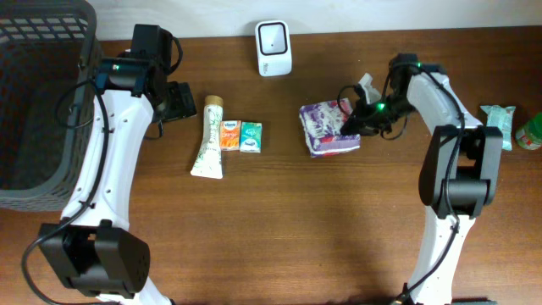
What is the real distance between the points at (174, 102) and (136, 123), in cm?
20.9
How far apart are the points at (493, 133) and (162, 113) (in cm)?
51.2
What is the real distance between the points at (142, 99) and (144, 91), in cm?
1.2
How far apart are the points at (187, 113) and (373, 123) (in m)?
0.402
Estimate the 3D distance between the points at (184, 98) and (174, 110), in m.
0.038
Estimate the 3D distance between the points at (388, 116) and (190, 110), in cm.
41.5
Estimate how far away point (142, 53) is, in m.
0.576
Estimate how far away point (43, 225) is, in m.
0.427
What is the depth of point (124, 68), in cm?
51.3
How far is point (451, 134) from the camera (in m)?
0.545
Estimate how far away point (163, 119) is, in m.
0.693
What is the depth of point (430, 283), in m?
0.646
